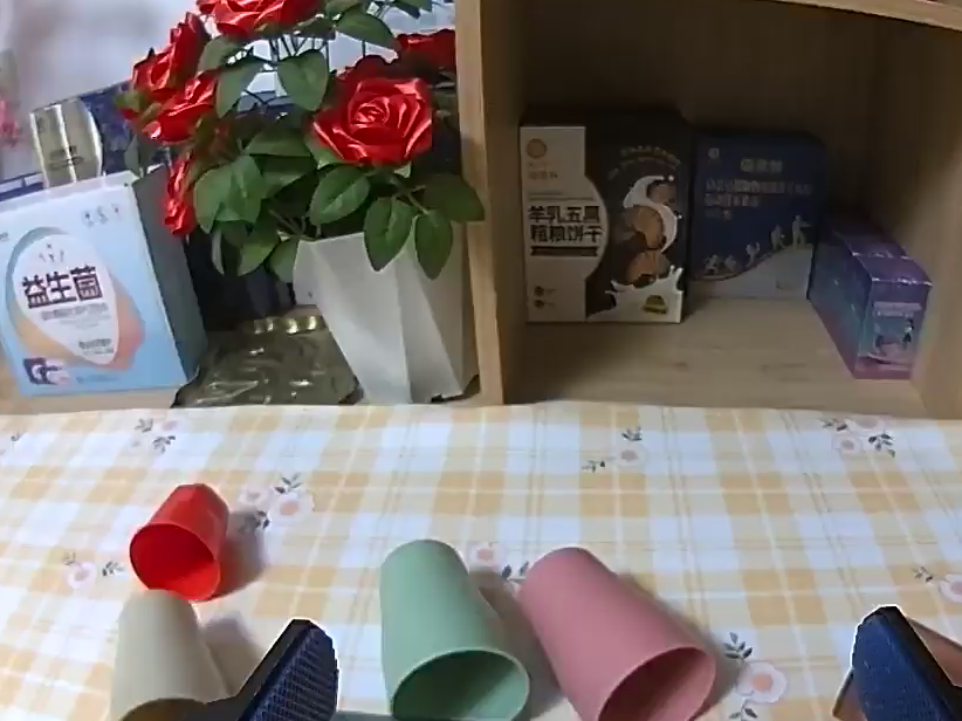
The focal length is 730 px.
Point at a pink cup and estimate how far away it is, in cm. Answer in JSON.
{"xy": [618, 646], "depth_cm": 33.3}
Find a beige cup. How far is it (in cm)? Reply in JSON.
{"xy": [162, 675], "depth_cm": 30.5}
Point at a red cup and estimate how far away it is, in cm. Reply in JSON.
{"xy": [179, 541], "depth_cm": 43.8}
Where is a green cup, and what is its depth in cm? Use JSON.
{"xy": [447, 637], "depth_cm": 33.4}
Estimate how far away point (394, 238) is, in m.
0.48
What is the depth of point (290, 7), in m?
0.37
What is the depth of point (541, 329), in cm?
78.9
